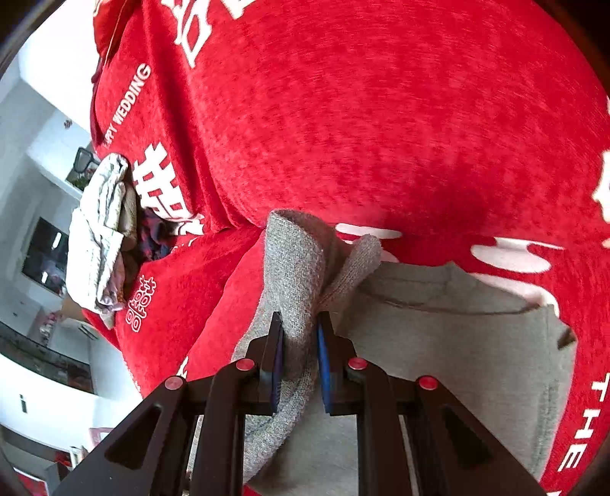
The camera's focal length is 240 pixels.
In camera coordinates, the spot at pixel (214, 153) has a depth of 302 millimeters.
The distance from the camera to the spot at pixel (185, 368) is 363 millimeters.
The camera sees the spot at pixel (146, 389) at a depth of 400 millimeters.
The spot at pixel (340, 115) sits 159 millimeters from the camera.
Seen from the camera, the spot at pixel (198, 398) lies at a depth of 64 millimeters.
Seen from the camera, the spot at pixel (241, 115) lies at a depth of 212 millimeters.
